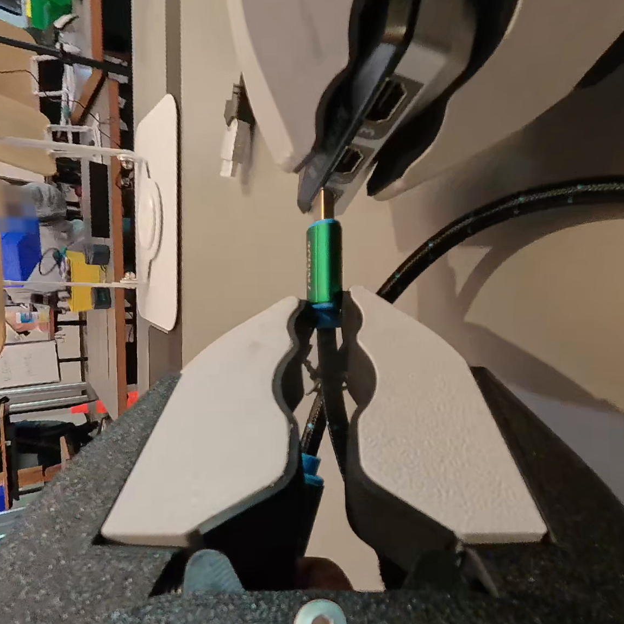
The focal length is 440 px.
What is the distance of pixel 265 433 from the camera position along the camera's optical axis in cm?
7.9

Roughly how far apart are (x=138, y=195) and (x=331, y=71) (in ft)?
1.66

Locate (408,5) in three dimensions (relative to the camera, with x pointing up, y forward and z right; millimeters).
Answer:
(52, 77, 17)

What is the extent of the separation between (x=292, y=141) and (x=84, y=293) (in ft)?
6.09

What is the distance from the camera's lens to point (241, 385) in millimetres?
91

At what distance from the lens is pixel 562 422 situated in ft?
0.42

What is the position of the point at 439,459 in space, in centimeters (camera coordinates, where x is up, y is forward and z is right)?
(-2.5, 7.3, 2.2)

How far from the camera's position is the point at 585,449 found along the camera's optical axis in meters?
0.12

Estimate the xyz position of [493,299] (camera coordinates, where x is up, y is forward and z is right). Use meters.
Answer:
(0.004, 0.147, 0.062)

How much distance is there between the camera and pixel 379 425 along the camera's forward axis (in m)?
0.08

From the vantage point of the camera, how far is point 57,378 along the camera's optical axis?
2575 mm

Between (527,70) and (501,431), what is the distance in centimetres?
7.1

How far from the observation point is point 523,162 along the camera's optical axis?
0.14 metres

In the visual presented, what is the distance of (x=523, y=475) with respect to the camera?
6.9cm

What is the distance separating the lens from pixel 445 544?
0.06 m
